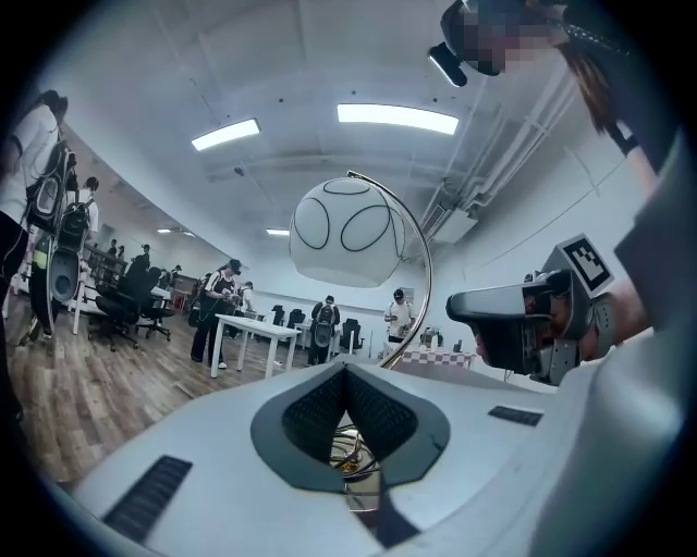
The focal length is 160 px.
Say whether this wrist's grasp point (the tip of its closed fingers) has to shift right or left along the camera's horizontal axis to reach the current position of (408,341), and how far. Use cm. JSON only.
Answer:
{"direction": "right", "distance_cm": 6.6}

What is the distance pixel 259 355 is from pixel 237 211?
3689 millimetres

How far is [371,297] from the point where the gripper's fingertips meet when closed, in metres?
4.59

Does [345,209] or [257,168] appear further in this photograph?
[257,168]

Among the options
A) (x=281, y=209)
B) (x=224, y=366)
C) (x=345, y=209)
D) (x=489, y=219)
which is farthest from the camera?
(x=281, y=209)

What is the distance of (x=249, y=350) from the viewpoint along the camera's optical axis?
2866 mm

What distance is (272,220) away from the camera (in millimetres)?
4153

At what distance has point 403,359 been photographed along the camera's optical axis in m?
1.57

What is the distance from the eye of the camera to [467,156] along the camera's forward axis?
1.83m

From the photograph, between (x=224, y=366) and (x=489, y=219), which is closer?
(x=224, y=366)

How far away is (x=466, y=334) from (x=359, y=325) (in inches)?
104.39

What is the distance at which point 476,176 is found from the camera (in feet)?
5.64

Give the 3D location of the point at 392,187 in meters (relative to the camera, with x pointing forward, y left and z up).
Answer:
(2.681, -0.798, 1.645)

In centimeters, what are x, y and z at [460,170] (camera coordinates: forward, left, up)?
(210.5, -184.2, 179.5)

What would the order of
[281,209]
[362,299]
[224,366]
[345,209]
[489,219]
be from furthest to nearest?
1. [362,299]
2. [281,209]
3. [489,219]
4. [224,366]
5. [345,209]

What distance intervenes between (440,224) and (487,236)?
86.1 centimetres

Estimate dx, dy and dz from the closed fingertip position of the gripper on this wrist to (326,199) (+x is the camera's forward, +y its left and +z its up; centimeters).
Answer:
(2.1, 2.7, 12.1)

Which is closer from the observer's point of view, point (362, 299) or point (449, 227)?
point (449, 227)

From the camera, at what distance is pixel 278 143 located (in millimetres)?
2195

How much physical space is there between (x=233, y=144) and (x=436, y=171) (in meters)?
3.59

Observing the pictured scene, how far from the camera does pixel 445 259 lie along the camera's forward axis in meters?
3.77

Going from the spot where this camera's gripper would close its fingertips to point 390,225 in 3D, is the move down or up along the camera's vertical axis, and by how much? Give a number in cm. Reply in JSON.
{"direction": "up", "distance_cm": 10.0}

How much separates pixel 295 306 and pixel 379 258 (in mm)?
4928

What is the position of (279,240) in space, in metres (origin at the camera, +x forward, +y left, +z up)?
(5.057, 2.245, 1.239)

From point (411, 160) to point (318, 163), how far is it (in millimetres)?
1542

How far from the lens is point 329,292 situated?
469.7 centimetres

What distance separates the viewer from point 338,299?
183.00 inches
